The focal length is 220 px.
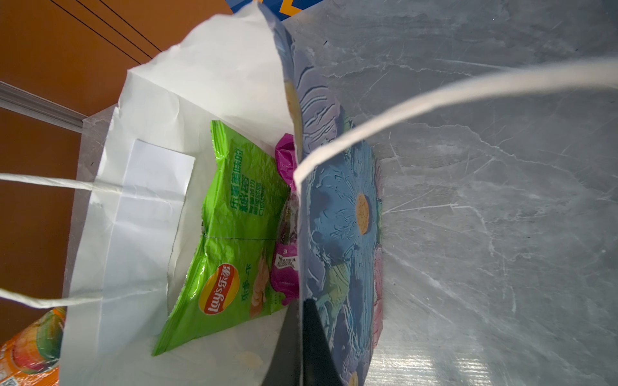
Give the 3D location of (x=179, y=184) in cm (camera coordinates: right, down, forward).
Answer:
(-11.0, -0.2, 19.5)

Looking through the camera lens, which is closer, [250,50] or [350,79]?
[250,50]

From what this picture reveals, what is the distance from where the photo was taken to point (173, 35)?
1.568ft

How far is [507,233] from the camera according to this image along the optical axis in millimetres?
267

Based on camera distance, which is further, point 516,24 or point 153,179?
point 516,24

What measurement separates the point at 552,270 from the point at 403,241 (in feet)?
0.510

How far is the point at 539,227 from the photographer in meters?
0.257

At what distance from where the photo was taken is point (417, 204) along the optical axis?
0.306 meters

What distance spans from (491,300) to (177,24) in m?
0.693

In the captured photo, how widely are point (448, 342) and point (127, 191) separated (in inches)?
15.07

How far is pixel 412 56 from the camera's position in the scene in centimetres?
34.7

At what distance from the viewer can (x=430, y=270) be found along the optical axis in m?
0.288

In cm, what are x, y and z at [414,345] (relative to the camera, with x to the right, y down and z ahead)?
(14.5, 19.2, 27.9)

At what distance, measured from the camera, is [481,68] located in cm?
31.0

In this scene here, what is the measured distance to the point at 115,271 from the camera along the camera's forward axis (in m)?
0.184

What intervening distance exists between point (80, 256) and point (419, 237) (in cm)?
36.5

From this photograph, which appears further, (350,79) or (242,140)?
(350,79)
